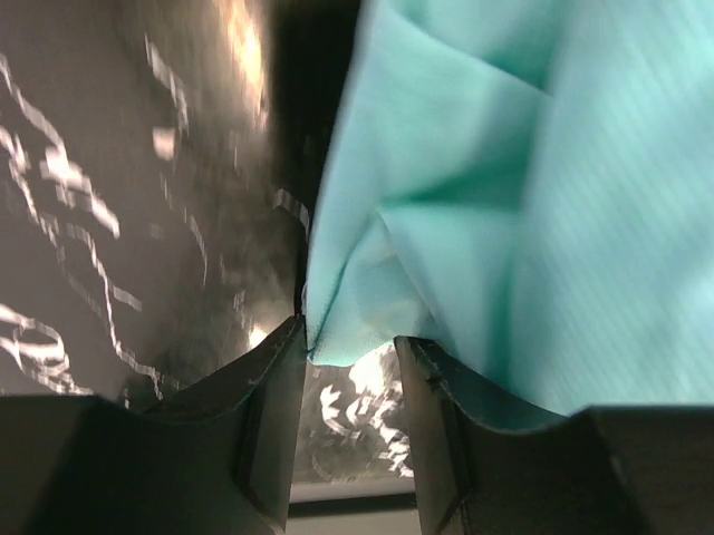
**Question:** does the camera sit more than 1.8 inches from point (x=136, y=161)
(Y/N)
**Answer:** Y

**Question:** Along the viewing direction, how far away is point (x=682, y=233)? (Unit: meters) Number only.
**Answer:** 0.099

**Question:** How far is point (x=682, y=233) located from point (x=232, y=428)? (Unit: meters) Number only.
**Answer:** 0.104

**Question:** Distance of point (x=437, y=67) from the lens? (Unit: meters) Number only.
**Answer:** 0.094

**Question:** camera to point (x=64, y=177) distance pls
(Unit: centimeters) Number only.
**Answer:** 11.7

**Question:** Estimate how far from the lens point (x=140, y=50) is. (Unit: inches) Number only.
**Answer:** 3.8

